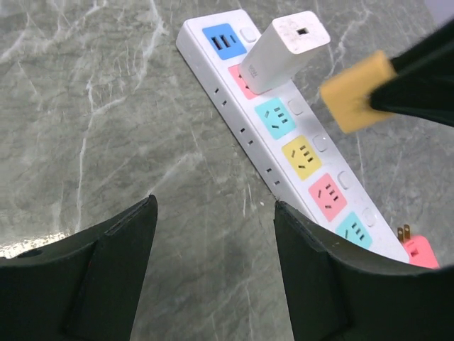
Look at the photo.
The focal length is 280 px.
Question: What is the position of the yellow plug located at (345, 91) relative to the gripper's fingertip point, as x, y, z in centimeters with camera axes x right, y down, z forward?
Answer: (8.8, -7.3, 4.0)

